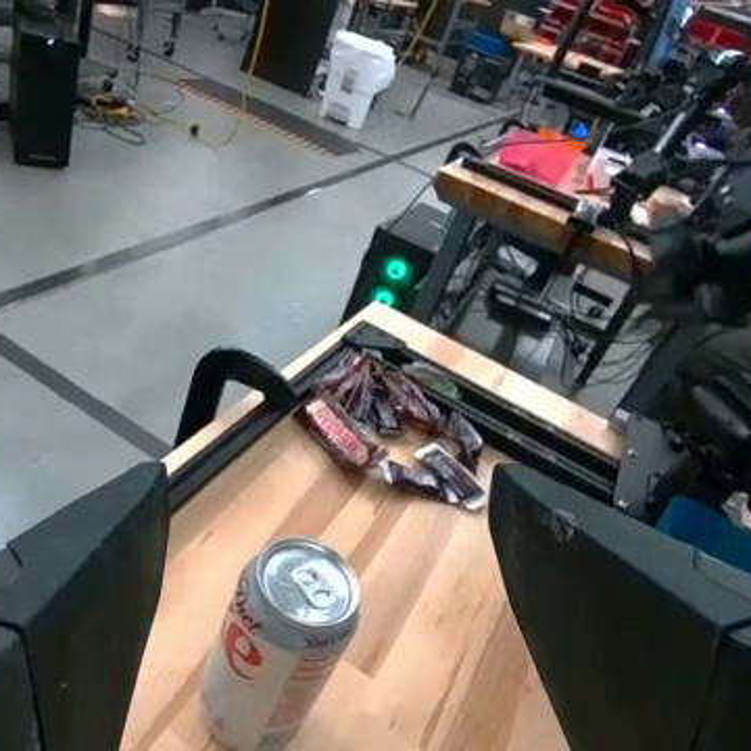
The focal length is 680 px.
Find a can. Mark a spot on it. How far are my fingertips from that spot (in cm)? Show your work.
Where the fingertips would meet: at (338, 499), depth ≈ 11.0 cm
Can: at (293, 614), depth ≈ 32.4 cm
Ahead = object depth - fingertip depth = 32.4 - 11.0 = 21.4 cm
Right of the fingertips ≈ -0.2 cm
Down from the fingertips ≈ 9.3 cm
Total distance = √(ahead² + right² + down²) = √(21.4² + (-0.2)² + 9.3²) = 23.3 cm
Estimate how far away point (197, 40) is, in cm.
601.4
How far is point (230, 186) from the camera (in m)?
3.670
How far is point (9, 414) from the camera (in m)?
1.819
